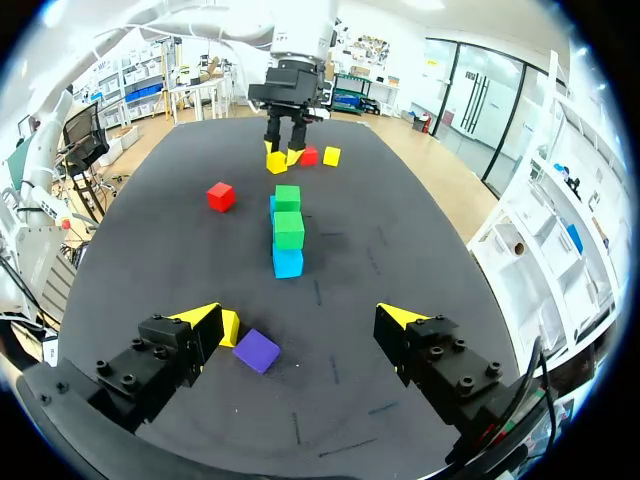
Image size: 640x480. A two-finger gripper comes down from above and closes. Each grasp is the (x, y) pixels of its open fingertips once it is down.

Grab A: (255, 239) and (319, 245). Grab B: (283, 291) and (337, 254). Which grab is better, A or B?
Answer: A

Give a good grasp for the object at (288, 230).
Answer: [[263, 247], [310, 246]]

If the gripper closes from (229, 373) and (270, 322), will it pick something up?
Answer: Yes

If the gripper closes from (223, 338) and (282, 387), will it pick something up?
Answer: No

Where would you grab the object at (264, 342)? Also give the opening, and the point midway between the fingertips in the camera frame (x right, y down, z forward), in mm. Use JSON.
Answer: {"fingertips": [[242, 372], [273, 335]], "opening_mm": 49, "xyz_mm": [-46, 113, 171]}

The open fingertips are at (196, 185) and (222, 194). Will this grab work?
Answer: No

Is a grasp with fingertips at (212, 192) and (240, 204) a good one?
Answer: Yes

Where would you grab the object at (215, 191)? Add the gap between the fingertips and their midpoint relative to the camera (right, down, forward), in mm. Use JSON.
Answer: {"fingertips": [[199, 202], [245, 199]], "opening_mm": 77, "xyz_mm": [-131, -50, 308]}

